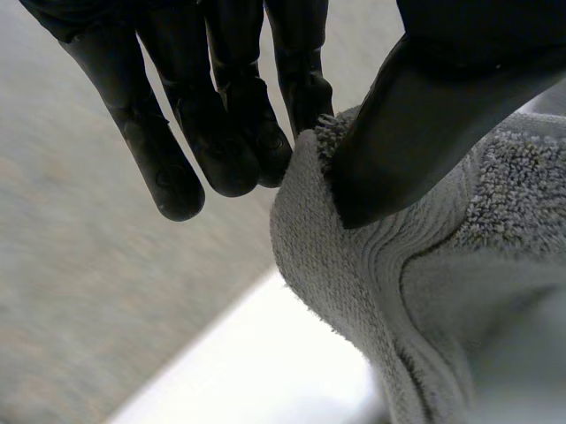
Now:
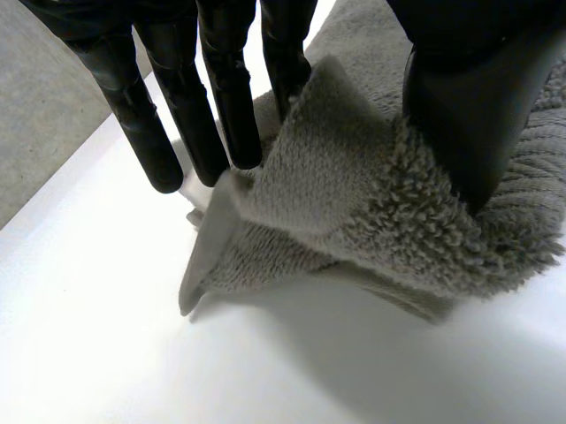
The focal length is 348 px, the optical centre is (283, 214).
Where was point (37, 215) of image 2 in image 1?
[227, 346]
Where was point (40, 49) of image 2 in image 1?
[248, 208]
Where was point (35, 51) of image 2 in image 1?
[245, 209]
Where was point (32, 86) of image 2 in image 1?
[236, 234]
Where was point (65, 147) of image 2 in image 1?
[246, 283]
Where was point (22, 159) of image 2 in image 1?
[215, 290]
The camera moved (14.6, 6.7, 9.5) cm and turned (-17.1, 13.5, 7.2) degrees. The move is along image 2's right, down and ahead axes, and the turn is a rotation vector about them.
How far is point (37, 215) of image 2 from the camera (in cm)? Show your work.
Match in image 1: (227, 346)
Lens distortion: small
Without the rotation = (227, 346) rotated by (17.1, -13.5, -7.2) degrees = (156, 252)
Disparity in x = 156 - 37 = 119 px
Pixels from centre = 156 - 283 = -127 px
Depth = (focal length * move right - pixels from centre * move ahead) / disparity = (348 * 14.6 - (-127) * 9.5) / 119 = (5080.8 - (-1206.5)) / 119 = 6287.3 / 119 = 52.8 cm
